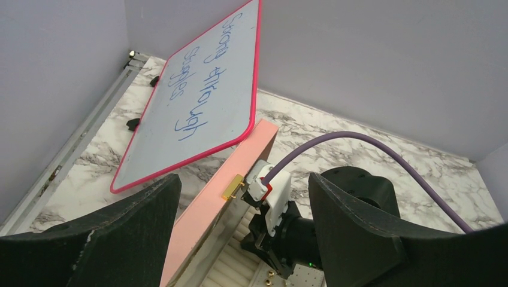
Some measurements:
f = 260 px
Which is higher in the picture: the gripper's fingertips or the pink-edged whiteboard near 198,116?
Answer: the pink-edged whiteboard near 198,116
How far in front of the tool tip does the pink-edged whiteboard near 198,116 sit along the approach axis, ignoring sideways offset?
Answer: 21.5 centimeters
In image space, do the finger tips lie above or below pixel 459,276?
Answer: above
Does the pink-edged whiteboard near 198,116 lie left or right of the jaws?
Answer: left
